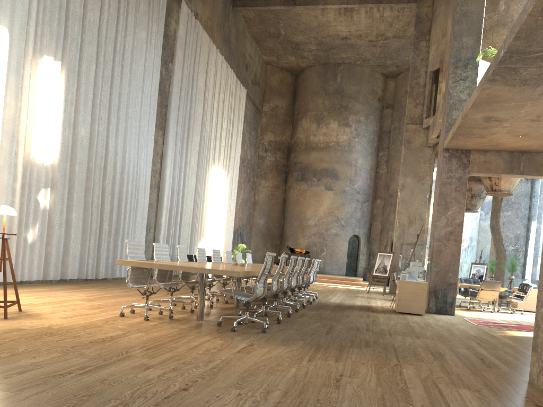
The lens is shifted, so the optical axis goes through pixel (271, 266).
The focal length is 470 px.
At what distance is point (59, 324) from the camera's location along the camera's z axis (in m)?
5.19

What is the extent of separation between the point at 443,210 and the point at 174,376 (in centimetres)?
899

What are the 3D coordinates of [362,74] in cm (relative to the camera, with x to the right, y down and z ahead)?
(483, -1018, 2476)

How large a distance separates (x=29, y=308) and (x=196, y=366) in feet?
11.4

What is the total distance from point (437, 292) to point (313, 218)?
1455 cm

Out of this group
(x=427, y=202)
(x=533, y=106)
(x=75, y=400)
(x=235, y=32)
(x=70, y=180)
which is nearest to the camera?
(x=75, y=400)

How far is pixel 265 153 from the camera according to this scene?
25.9 m

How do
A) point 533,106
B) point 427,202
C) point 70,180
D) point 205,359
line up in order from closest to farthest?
point 205,359 < point 533,106 < point 70,180 < point 427,202

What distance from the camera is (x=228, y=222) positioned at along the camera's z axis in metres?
20.9

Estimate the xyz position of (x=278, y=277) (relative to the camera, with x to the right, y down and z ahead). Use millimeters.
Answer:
(102, 168, 7138)

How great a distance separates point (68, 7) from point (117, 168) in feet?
11.7

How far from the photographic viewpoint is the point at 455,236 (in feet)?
35.4

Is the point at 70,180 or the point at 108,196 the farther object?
the point at 108,196

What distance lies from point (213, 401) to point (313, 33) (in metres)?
22.2

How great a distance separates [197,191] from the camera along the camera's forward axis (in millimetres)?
16932

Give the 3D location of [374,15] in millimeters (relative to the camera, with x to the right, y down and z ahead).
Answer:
(4339, -10613, 19704)

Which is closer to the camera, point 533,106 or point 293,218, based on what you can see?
point 533,106

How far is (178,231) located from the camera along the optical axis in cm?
1580

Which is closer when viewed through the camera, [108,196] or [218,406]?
[218,406]

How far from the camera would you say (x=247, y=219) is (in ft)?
81.6

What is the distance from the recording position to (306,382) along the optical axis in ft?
12.1

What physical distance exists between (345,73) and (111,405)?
25.0m

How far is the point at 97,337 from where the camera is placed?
4686 mm
